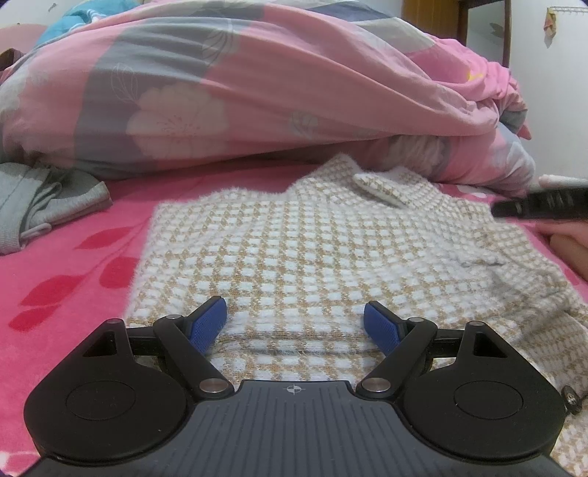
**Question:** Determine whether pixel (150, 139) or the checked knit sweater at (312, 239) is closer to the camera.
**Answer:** the checked knit sweater at (312, 239)

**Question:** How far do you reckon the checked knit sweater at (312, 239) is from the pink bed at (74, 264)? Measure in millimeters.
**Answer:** 198 mm

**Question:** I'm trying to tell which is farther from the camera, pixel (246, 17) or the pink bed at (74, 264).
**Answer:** pixel (246, 17)

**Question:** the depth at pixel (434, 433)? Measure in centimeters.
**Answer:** 3.9 cm

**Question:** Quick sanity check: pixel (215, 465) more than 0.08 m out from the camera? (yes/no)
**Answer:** no

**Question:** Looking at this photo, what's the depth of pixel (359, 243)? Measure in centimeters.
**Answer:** 20.4 cm

